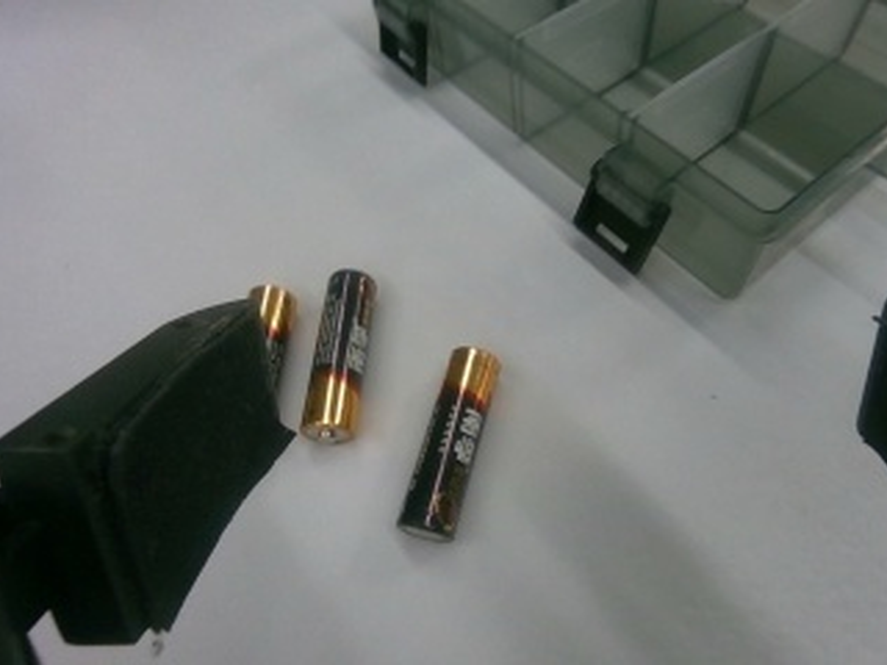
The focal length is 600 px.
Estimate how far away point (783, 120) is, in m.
0.207
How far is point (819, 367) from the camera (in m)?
0.171
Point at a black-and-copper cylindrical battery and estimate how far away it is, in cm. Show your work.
Pixel: (428, 519)
Edge pixels: (423, 535), (482, 350)
Size in the image = √((482 - 423)² + (535 - 350)²) = 194 px
Actual size ≈ 5.0 cm
Distance from the camera = focal length · actual size / size in the image = 600 · 5.0 / 194 = 15.5 cm
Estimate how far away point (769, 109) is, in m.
0.207
